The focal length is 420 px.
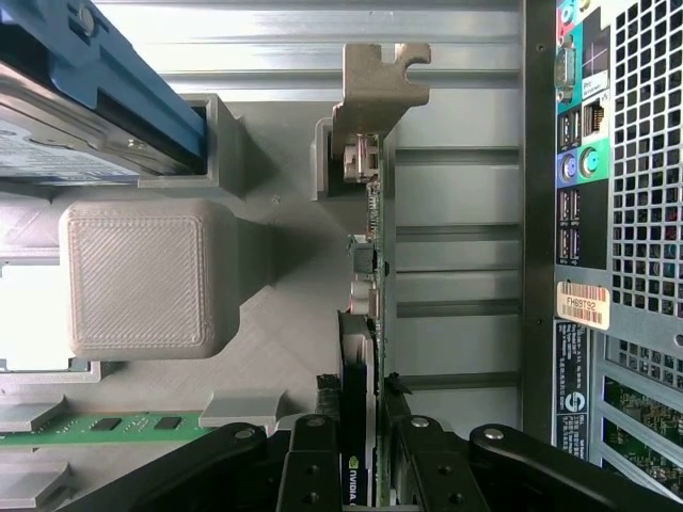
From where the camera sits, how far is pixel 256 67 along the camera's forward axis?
214mm

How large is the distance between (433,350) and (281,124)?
0.465ft

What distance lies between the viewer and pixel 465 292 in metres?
0.223

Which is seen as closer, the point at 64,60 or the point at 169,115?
the point at 64,60

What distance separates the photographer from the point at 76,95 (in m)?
0.087

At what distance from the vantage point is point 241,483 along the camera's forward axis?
0.310 ft

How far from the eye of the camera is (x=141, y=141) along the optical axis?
4.88 inches

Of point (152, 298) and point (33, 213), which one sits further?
point (33, 213)

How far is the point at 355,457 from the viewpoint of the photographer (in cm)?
13.5

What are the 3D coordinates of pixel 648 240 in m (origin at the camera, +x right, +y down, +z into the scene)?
(0.109, -0.007, 0.147)

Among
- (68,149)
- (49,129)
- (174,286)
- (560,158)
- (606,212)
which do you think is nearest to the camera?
(174,286)

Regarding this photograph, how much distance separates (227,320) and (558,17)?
0.212 m

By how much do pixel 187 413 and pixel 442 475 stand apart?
166mm

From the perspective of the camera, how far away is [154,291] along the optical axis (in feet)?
0.235

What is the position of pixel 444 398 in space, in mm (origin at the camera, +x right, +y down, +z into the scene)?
(56, 74, 225)

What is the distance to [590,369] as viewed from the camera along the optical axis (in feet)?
0.684

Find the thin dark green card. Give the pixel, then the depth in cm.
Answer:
[370, 267], 14.4 cm
